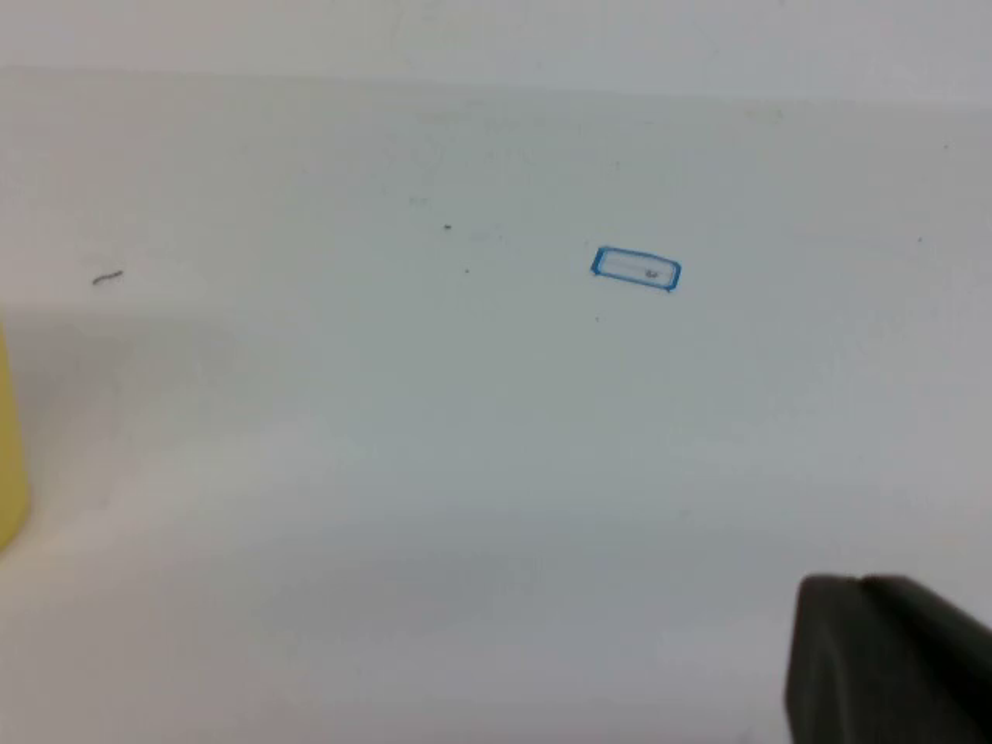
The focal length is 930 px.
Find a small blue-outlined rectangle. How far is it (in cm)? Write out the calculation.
Position in the image: (648, 270)
Endpoints: (596, 258), (679, 277)
Apparent size = √((679 − 596)² + (277 − 258)²) = 85 px
Actual size ≈ 3.6 cm
Depth = focal length × actual size / apparent size = 930 × 3.6 / 85 = 39.4 cm
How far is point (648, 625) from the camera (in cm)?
27.8
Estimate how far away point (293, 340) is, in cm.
35.6
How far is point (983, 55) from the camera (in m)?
0.543
